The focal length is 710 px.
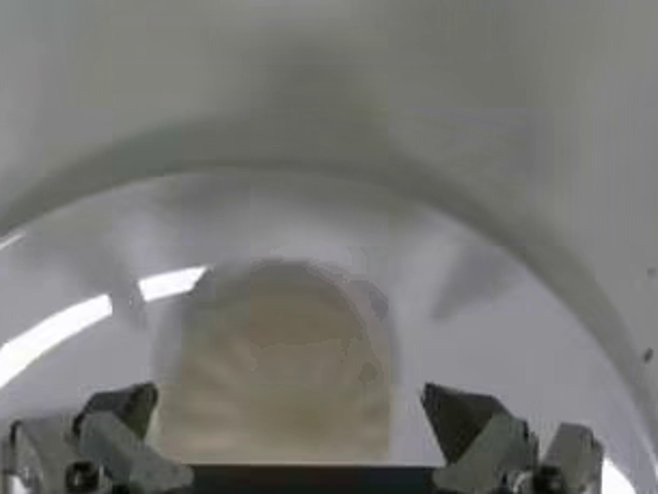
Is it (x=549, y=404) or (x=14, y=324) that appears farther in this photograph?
(x=549, y=404)

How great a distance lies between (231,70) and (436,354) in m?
0.132

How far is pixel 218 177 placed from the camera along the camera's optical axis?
236mm

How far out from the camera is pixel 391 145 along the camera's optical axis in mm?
275

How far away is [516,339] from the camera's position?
0.902ft

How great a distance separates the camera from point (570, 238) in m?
0.288

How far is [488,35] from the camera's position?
282 millimetres

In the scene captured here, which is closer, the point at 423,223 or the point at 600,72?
the point at 423,223

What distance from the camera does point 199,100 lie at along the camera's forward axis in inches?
10.29

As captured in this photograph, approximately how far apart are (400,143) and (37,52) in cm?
14.1

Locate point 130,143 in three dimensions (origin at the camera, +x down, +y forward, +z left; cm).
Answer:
(-3.9, 25.7, 7.5)

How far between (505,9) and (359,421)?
6.66 inches

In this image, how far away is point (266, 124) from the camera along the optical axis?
26.6cm

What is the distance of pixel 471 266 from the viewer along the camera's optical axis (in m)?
0.265

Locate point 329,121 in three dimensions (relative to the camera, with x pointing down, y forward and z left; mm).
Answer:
(-48, 270, 1)

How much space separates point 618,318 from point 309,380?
0.414 feet

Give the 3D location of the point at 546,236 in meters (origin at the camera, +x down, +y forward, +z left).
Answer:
(-0.004, 0.286, -0.084)

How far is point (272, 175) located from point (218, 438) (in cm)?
9.8

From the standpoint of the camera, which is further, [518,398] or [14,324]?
[518,398]

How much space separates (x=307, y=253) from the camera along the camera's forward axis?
0.822ft
